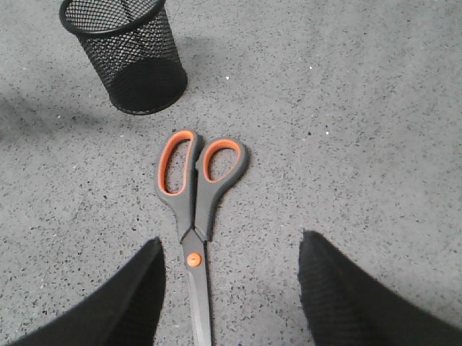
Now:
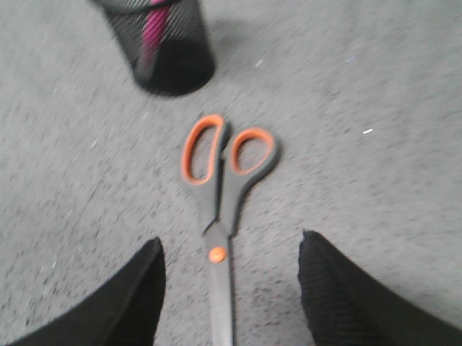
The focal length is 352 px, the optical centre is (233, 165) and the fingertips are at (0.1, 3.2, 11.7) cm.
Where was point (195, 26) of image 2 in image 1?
[166, 44]
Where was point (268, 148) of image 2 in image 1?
[238, 157]
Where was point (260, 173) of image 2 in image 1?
[231, 180]
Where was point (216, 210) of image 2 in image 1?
[191, 218]
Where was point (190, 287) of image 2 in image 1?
[171, 293]
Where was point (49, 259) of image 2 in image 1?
[37, 281]
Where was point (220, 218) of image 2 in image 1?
[196, 226]
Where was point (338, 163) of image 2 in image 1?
[301, 164]
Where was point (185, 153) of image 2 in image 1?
[160, 168]
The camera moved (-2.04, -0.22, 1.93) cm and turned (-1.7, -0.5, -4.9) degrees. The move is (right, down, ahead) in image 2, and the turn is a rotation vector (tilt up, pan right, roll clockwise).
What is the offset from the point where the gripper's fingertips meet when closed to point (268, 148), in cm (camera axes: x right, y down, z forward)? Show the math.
In image 1: (238, 157)
Lens distortion: small
Corrected for the turn = (238, 157) rotated by (1.7, 0.5, 4.9) degrees = (242, 147)
Shift in x = 242 - 268 = -26 px
Pixels from centre = 242 - 233 = 9 px
Depth = (focal length × move right - pixels from centre × move ahead) / shift = (352 × (-2.04) - 9 × 1.93) / (-26) = (-718.08 - 17.37) / (-26) = -735.45 / (-26) = 28.3 cm
Right of the camera = (x - centre x) × depth / focal length = (268 - 233) × 28.3 / 352 = 2.8 cm
Down from the camera = (y - centre y) × depth / focal length = (148 - 165) × 28.3 / 352 = -1.4 cm
From the fingertips = (right, down, depth) - fingertips = (2.8, -1.4, 28.3) - (0.1, 3.2, 11.7) = (2.7, -4.6, 16.6) cm
Between the fingers? no
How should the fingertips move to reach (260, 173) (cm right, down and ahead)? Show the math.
In image 1: (231, 180)
Lens distortion: small
Corrected for the turn = (231, 180) rotated by (1.7, 0.5, 4.9) degrees = (233, 169)
Shift in x = 233 - 260 = -27 px
Pixels from centre = 233 - 233 = 0 px
Depth = (focal length × move right - pixels from centre × move ahead) / shift = (352 × (-2.04) - 0 × 1.93) / (-27) = (-718.08 - 0) / (-27) = -718.08 / (-27) = 26.6 cm
Right of the camera = (x - centre x) × depth / focal length = (260 - 233) × 26.6 / 352 = 2.0 cm
Down from the camera = (y - centre y) × depth / focal length = (173 - 165) × 26.6 / 352 = 0.6 cm
From the fingertips = (right, down, depth) - fingertips = (2.0, 0.6, 26.6) - (0.1, 3.2, 11.7) = (1.9, -2.6, 14.9) cm
Between the fingers? no
